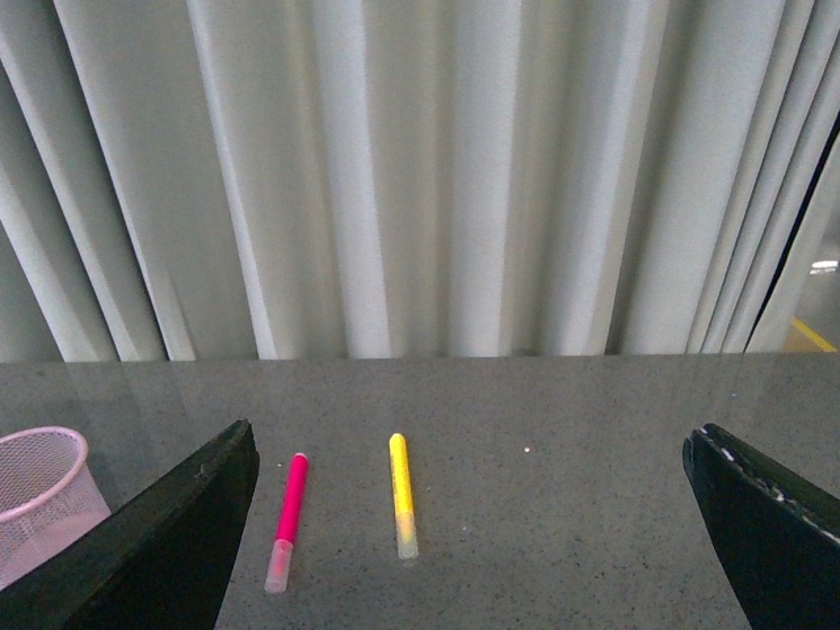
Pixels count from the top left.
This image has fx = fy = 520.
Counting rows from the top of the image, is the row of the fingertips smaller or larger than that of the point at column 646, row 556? smaller
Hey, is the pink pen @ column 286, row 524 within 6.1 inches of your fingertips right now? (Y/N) N
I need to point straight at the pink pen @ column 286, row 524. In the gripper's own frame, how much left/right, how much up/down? left 4.6 inches; down 11.3 inches
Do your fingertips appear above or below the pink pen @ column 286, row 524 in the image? above
